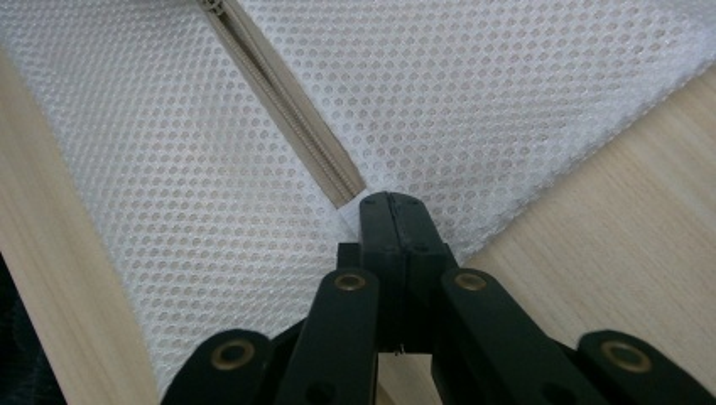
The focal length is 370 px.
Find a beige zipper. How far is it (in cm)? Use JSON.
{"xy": [320, 149], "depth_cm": 12.0}
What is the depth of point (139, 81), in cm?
13.3
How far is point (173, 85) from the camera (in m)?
0.130
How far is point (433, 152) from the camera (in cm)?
11.2
